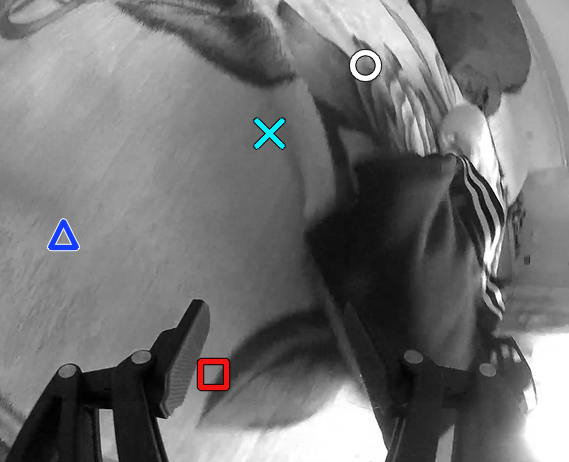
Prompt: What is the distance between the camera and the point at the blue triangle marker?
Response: 12.0 centimeters

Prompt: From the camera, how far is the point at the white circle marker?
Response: 30.5 centimeters

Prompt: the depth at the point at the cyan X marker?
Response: 20.7 centimeters

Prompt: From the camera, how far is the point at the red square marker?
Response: 17.1 centimeters

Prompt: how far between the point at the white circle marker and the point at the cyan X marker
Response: 21.6 centimeters

